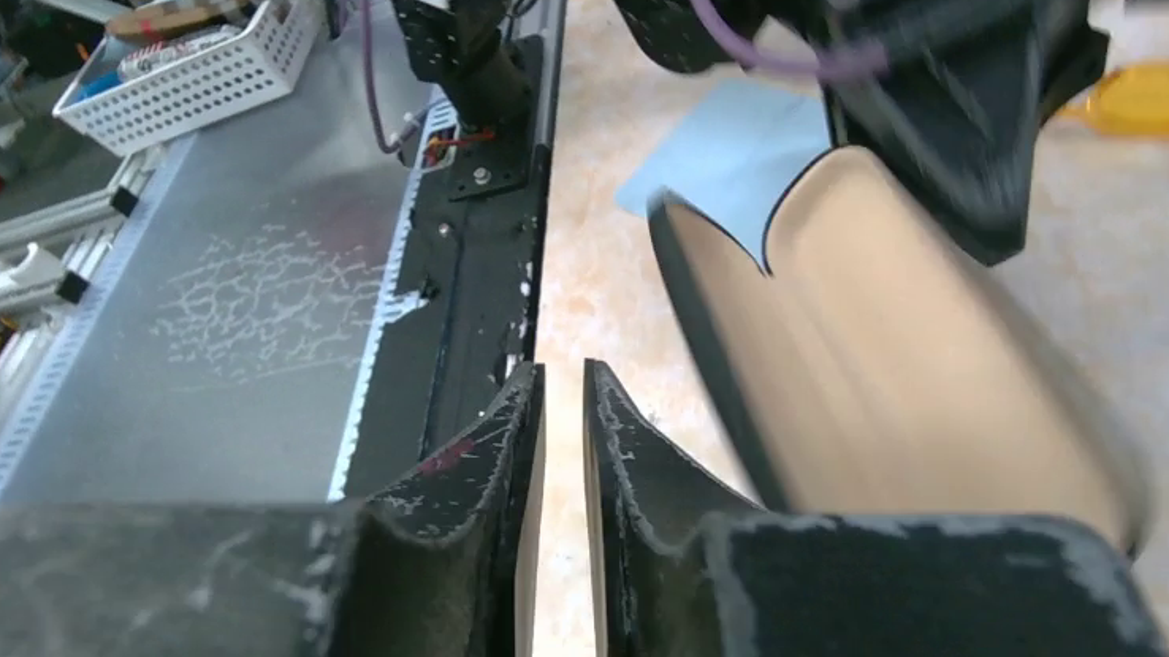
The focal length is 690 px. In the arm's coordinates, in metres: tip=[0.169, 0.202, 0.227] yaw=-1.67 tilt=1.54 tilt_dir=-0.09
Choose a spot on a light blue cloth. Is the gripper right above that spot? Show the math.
Light blue cloth: pixel (746, 141)
Going straight down, the gripper lands at: (734, 610)
Error right in the picture: about 0.052 m
Error up in the picture: about 0.301 m
Picture right, in the arm's axes = (cos(yaw), sin(yaw)) = (cos(-1.67), sin(-1.67)) = (-0.099, -0.995)
Picture up, in the arm's axes = (-sin(yaw), cos(yaw)) = (0.995, -0.099)
Move = error right * picture right + error up * picture up = 0.052 * (-0.099, -0.995) + 0.301 * (0.995, -0.099) = (0.294, -0.082) m
Target = tip + move = (0.169, 0.202) + (0.294, -0.082) = (0.463, 0.120) m
Length of the move = sqrt(0.294^2 + (-0.082)^2) = 0.305 m
Lined up (within 0.02 m)? 0.305 >= 0.02, so no
